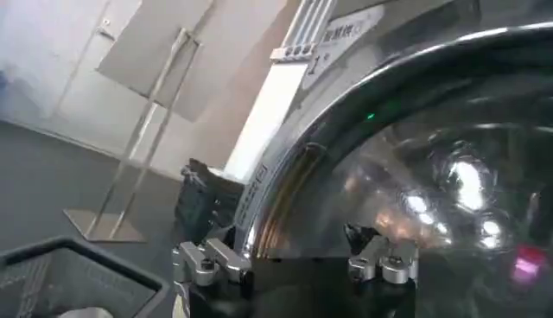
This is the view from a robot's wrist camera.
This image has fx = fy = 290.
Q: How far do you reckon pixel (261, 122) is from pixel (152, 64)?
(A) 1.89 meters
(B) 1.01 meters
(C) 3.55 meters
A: B
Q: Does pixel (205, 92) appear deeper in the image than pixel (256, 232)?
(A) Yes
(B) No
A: A
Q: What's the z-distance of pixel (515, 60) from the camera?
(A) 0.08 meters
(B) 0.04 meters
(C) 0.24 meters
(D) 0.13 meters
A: C
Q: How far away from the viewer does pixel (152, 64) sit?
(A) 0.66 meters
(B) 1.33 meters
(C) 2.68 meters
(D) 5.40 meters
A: B
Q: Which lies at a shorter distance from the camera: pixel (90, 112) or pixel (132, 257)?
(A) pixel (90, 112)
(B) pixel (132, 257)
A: B
